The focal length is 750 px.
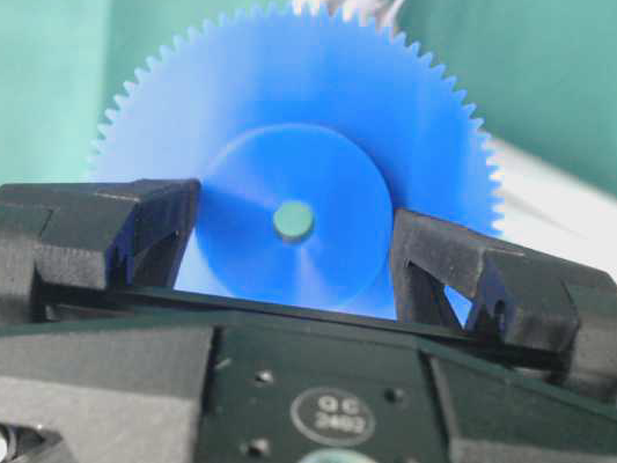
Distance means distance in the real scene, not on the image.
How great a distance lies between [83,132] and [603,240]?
0.221m

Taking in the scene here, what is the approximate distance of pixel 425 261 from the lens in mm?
162

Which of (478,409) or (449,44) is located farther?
(449,44)

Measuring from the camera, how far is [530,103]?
31.1 cm

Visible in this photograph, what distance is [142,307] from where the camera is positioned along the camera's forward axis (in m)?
0.124

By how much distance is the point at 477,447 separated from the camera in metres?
0.083

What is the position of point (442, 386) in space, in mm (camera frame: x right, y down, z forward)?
(16, 19, 92)

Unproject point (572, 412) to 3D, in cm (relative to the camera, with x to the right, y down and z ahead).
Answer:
(3.2, 2.2, 9.1)

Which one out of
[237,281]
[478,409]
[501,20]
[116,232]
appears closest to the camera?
[478,409]

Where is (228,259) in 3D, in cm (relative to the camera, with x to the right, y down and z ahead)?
(-1.9, 0.7, 17.9)

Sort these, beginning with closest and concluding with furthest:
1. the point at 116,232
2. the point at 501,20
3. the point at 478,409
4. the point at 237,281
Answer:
the point at 478,409
the point at 116,232
the point at 237,281
the point at 501,20

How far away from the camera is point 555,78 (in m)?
0.311

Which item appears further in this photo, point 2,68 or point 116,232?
point 2,68

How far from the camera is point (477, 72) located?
310mm

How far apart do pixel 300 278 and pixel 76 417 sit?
9.9 cm

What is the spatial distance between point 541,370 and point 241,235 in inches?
3.23

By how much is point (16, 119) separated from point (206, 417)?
0.268 m

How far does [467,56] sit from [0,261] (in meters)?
0.239

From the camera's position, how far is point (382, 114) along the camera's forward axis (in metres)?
0.179

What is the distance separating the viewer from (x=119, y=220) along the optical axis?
12.4 cm

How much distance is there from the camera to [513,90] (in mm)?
310

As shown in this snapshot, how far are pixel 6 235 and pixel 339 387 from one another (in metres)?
0.059
